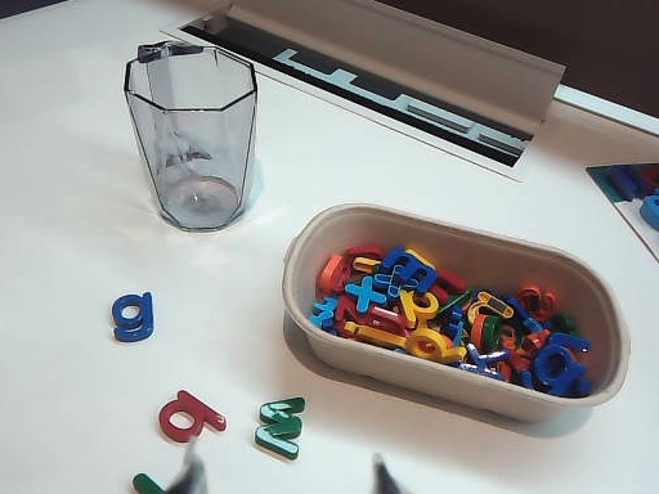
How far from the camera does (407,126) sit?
0.531 m

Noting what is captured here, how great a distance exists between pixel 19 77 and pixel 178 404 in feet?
1.214

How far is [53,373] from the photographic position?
323 mm

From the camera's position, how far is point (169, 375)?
1.078 ft

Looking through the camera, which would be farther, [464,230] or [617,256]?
[617,256]

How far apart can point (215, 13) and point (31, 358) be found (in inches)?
18.06

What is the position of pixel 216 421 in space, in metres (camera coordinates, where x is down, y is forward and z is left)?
(0.090, 0.305, 0.058)

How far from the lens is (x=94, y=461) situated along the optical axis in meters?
0.291

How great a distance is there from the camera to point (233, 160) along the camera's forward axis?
0.367m

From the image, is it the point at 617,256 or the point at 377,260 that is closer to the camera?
the point at 377,260

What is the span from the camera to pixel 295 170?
0.470 m

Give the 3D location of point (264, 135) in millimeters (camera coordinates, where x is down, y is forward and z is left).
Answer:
(-95, 500, 55)

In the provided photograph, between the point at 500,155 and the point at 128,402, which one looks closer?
the point at 128,402

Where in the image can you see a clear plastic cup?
(193,134)

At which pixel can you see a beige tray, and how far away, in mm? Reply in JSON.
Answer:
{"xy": [331, 243], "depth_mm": 370}

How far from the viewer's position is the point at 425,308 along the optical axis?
0.345 m

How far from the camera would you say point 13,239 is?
38.9cm

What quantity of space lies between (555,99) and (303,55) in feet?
0.858

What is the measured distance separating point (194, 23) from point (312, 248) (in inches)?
15.32
